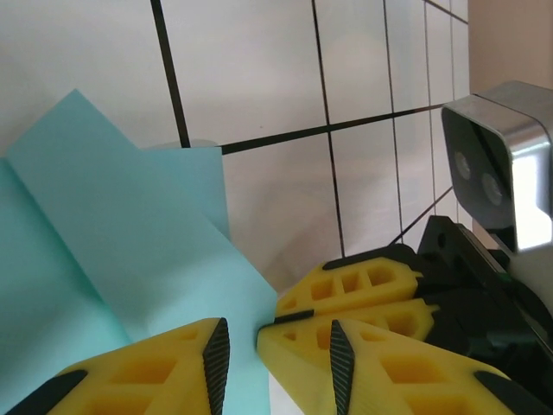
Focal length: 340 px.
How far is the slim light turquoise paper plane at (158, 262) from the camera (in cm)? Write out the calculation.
Physical size ≈ 4.0 cm
Edges: (109, 306), (206, 219)
Size in the image = √((206 - 109)² + (306 - 219)²) = 130 px
Distance = focal length × physical size / size in the image = 340 × 4.0 / 130 = 10.5 cm
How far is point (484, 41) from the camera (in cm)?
51.7
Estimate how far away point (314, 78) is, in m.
0.18
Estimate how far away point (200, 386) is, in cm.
6.7
